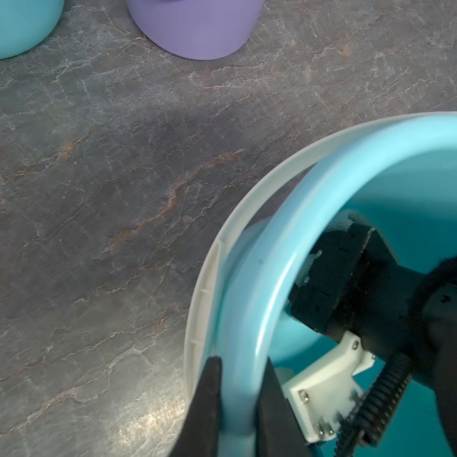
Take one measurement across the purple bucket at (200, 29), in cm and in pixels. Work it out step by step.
Real size ≈ 12.5 cm
Opposite edges: (141, 30), (251, 30)
Size in the image = 251 - 141 = 110 px
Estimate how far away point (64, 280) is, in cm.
24.0
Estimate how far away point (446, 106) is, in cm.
39.4
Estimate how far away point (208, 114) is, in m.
0.301
